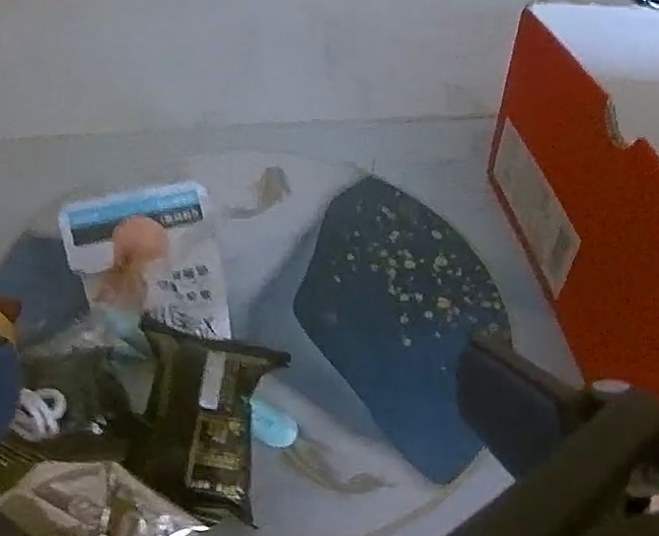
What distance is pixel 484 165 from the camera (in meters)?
0.445

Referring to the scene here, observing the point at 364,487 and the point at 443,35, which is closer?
the point at 364,487

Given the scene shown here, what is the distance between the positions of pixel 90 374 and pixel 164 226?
9.7 centimetres

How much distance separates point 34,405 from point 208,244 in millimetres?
130

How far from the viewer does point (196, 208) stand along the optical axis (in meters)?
0.351

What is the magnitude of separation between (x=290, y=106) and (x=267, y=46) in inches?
3.22

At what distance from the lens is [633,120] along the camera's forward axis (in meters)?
0.423

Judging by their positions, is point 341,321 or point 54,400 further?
point 341,321

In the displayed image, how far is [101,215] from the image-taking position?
33.1cm

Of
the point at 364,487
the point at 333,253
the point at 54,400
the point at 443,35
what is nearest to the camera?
the point at 54,400

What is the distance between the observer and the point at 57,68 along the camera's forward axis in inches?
18.91

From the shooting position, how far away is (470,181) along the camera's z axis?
1.418 ft

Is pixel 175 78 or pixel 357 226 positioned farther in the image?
pixel 175 78

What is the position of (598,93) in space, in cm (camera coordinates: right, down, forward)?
(11.7, -7.1, 30.5)

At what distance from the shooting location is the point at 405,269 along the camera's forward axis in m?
0.374

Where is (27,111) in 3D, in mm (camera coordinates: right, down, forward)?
(-189, -97, 442)

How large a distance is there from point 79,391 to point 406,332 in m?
0.150

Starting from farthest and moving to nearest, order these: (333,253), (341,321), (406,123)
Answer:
(406,123) > (333,253) > (341,321)

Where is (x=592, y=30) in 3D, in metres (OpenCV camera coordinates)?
(0.145, -0.123, 0.377)

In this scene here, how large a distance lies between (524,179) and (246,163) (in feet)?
0.508

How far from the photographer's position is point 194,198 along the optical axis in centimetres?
35.1

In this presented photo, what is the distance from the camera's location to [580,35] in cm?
37.8

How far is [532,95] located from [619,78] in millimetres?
75
